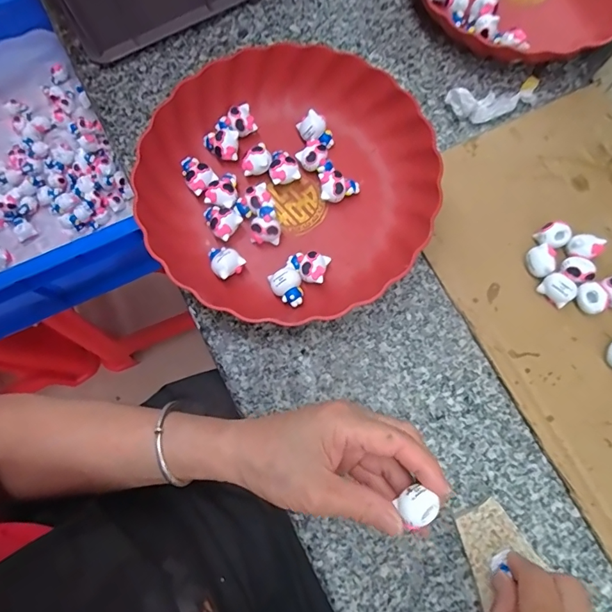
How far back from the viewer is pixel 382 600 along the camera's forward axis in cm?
32.0

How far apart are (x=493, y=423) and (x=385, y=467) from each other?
11.9 cm

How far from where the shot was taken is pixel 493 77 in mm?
430

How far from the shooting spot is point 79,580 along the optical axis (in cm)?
22.0

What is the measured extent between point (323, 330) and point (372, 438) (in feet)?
0.413

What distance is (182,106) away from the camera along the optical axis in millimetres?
376

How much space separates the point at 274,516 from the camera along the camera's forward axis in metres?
0.431

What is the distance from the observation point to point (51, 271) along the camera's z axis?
1.745ft

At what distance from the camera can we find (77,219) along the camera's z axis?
602 mm

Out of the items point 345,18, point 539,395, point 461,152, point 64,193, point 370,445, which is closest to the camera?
point 370,445

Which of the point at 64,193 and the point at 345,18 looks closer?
the point at 345,18

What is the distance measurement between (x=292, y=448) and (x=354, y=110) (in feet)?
1.004

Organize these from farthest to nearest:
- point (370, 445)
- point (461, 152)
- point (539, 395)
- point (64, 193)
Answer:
point (64, 193) > point (461, 152) > point (539, 395) > point (370, 445)

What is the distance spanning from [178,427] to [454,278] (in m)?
0.252

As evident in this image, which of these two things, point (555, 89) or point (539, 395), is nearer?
point (539, 395)

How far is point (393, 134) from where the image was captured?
38.7 cm

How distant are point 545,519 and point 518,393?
0.314ft

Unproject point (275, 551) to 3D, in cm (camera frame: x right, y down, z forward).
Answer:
(-3.0, 23.8, 42.3)

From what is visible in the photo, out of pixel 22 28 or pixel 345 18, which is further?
pixel 22 28

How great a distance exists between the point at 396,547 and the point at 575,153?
0.377m

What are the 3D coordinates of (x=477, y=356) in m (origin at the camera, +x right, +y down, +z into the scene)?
(0.144, 0.043, 0.364)

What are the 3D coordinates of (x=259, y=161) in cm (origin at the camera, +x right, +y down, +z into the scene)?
(-4.1, -12.7, 38.3)

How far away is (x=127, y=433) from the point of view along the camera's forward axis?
0.967 ft
